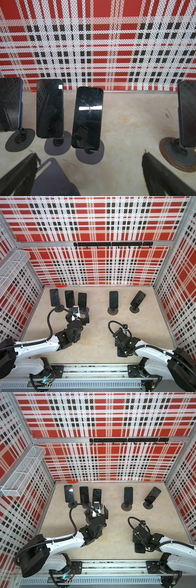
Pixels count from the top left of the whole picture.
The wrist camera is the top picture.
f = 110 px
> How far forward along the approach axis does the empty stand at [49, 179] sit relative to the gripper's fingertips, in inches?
1.8 in.
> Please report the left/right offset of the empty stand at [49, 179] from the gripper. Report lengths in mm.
67 mm left.
